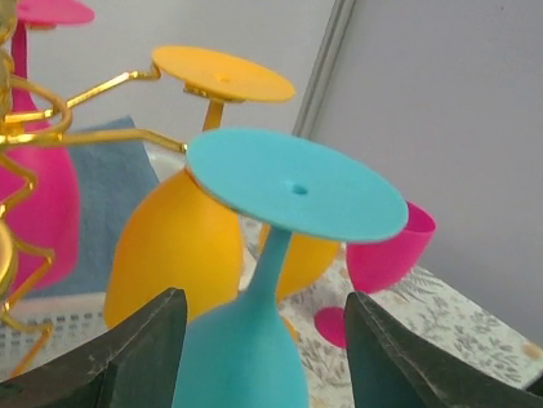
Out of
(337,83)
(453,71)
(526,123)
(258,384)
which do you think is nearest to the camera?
(258,384)

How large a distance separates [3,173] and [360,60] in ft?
2.333

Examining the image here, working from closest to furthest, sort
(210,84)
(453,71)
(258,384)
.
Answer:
(258,384) < (210,84) < (453,71)

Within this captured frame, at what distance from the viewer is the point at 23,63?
27.8 cm

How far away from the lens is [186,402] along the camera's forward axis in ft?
0.601

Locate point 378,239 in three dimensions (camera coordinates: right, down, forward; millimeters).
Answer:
(30, 10, 140)

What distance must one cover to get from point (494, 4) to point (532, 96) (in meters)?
0.141

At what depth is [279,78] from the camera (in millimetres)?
281

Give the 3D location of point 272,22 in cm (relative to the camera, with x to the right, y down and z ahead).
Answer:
(0.2, -28.0, 79.7)

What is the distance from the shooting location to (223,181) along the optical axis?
14.8 centimetres

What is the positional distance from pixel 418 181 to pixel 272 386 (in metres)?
0.706

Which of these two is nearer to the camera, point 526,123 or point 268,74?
point 268,74

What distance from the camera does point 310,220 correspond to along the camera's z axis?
142 mm

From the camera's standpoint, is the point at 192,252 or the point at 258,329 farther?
the point at 192,252

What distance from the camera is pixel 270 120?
91.7cm

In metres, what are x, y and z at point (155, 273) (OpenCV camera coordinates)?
(-0.065, 0.039, 0.278)

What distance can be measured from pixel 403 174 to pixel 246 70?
0.627 meters

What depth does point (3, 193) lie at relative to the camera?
28.9 centimetres

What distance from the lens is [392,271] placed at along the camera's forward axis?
0.521 meters

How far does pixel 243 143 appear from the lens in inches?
6.99

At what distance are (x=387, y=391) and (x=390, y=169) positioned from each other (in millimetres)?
806

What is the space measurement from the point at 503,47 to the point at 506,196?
0.701 feet
